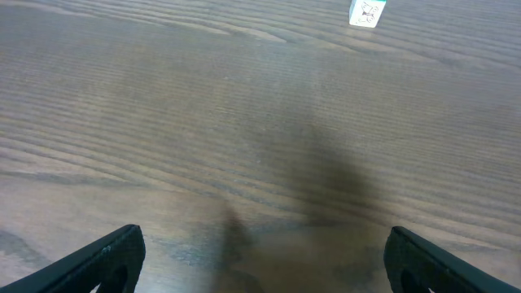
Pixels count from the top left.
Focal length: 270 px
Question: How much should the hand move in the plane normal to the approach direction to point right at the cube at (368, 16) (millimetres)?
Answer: right: 116 millimetres and up: 74 millimetres

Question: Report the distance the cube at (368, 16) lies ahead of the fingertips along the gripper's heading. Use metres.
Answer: 0.250 metres

